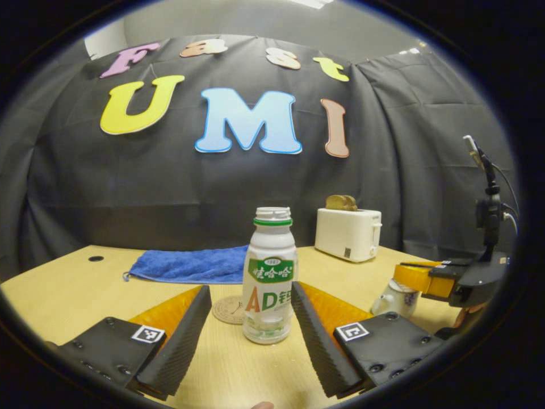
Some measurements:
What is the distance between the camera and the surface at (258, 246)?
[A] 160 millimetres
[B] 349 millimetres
A
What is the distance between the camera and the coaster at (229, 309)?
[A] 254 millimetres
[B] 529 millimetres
A
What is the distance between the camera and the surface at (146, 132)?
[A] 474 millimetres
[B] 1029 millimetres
A
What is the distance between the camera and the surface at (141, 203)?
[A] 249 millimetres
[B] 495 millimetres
B
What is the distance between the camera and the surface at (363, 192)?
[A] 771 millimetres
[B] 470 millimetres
A
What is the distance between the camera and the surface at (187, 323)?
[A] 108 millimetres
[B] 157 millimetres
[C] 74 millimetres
C
